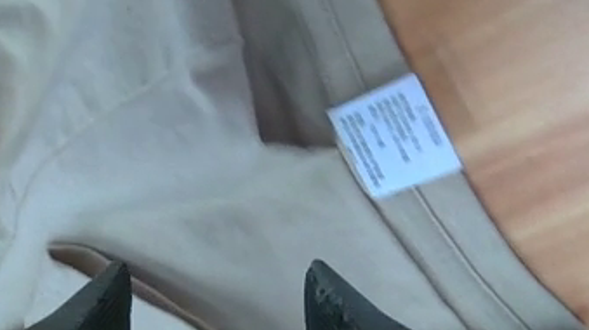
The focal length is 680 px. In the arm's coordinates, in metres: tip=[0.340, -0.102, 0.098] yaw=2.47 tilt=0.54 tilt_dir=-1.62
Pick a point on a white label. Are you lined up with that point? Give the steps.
White label: at (395, 145)
Going straight down, the gripper lands at: (301, 145)
Error right in the image ≈ 0.030 m
Error up in the image ≈ 0.007 m
Image right, in the arm's axes = (cos(yaw), sin(yaw)) = (cos(2.47), sin(2.47)) = (-0.783, 0.622)
Image up, in the arm's axes = (-sin(yaw), cos(yaw)) = (-0.622, -0.783)
Move = error right × image right + error up × image up = 0.030 × (-0.783, 0.622) + 0.007 × (-0.622, -0.783) = (-0.028, 0.013) m
New position = tip + move = (0.340, -0.102) + (-0.028, 0.013) = (0.312, -0.089) m
Distance to move = √((-0.028)² + 0.013²) = 0.031 m
Lined up (within 0.02 m)? 0.031 ≥ 0.02, so no
